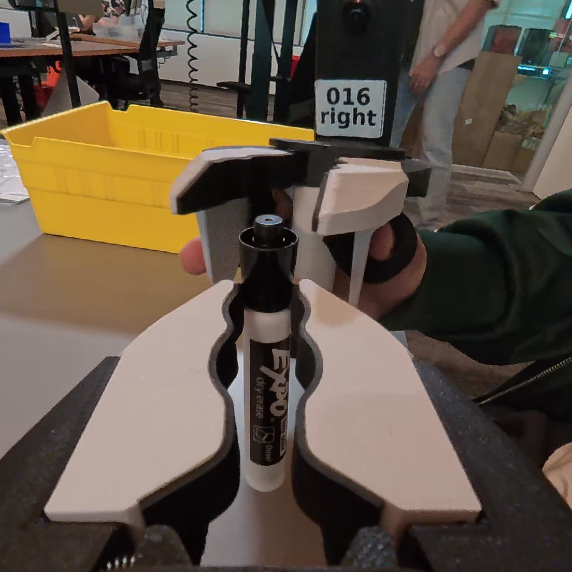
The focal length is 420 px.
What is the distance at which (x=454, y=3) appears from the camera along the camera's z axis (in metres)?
1.71

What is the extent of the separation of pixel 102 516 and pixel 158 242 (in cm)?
39.0

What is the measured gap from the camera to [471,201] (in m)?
3.29

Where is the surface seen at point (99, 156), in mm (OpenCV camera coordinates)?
(-168, -114, 378)

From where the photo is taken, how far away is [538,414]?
368 mm

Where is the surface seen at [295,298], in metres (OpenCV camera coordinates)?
(0.002, 0.004, 0.126)

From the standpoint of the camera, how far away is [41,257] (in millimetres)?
397

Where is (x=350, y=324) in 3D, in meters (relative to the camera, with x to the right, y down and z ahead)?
(0.016, 0.010, 0.105)

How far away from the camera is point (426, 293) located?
291mm

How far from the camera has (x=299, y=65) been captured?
6.280 feet

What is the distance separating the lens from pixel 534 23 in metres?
4.52

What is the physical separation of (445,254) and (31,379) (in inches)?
11.30

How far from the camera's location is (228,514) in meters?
0.20

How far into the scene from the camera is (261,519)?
20.0 centimetres
